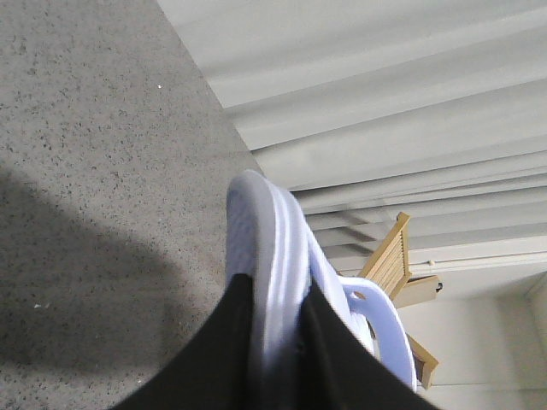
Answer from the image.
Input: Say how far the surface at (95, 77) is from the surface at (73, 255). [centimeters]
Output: 15.2 centimeters.
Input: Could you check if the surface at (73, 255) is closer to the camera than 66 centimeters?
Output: Yes.
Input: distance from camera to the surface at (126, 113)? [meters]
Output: 0.394 meters.
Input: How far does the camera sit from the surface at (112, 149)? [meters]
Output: 0.366 meters.
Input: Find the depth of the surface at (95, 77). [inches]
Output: 14.1 inches.
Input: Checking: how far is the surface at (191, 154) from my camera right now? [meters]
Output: 0.519 meters.
